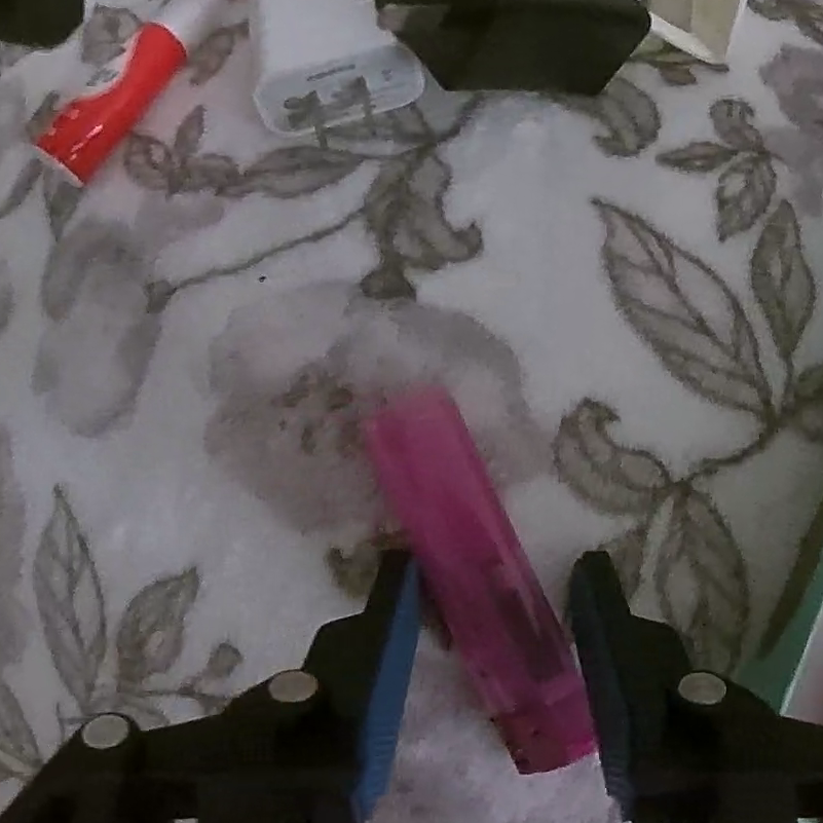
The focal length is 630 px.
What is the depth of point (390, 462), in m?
0.124
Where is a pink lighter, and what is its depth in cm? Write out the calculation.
Location: (491, 603)
Edge pixels: (435, 603), (527, 560)
Span in the image = √((527 - 435)² + (603 - 560)²) = 102 px
Actual span ≈ 2.0 cm
Depth = focal length × actual span / span in the image = 630 × 2.0 / 102 = 12.4 cm
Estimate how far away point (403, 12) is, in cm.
12.1
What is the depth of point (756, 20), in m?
0.155
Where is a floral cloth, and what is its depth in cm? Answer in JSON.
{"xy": [58, 474], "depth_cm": 13.6}
